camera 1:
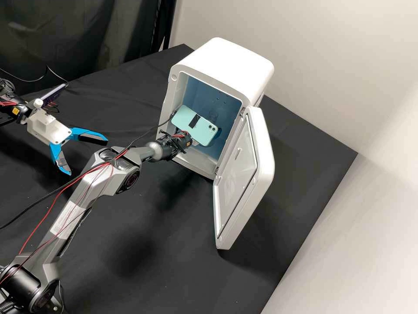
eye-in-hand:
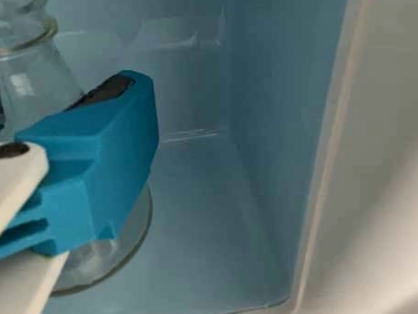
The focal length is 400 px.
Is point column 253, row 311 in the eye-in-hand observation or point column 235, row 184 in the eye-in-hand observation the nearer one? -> Point column 253, row 311 in the eye-in-hand observation.
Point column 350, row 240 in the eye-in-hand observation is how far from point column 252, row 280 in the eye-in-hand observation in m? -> 0.077 m.
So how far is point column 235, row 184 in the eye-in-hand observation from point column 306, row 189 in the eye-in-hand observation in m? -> 0.087 m.
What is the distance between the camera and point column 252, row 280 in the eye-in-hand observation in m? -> 0.182 m.
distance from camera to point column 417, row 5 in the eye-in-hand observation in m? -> 0.075 m.
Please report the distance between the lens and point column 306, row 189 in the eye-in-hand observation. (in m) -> 0.137 m.
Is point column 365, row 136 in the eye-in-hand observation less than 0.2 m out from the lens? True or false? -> True.
